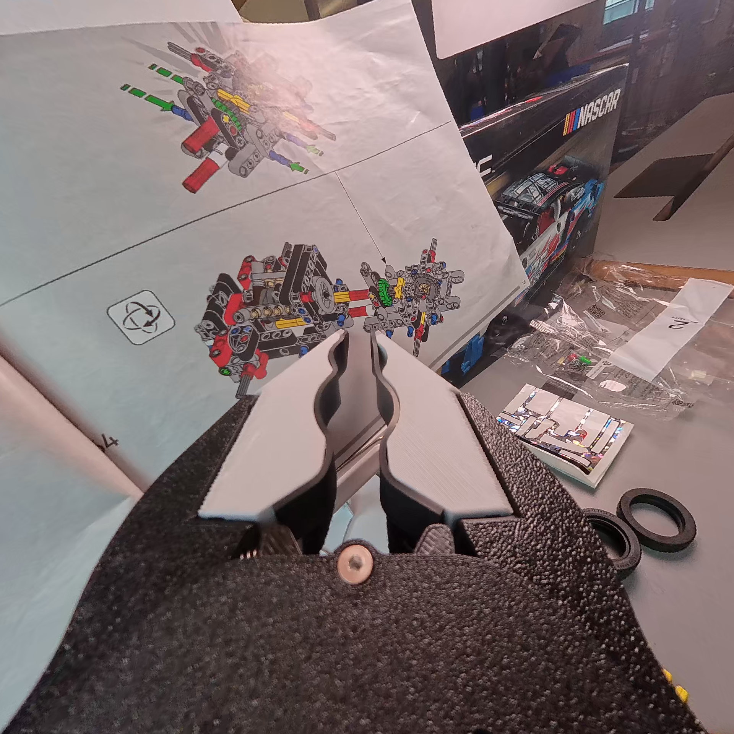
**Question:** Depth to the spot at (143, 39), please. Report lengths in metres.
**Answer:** 0.116 m

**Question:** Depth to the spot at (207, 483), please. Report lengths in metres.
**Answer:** 0.069 m

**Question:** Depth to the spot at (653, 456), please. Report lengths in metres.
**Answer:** 0.272 m

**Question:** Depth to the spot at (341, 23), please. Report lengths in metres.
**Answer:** 0.165 m

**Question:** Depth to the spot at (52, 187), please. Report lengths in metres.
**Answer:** 0.102 m

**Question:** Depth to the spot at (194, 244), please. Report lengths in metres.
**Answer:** 0.121 m

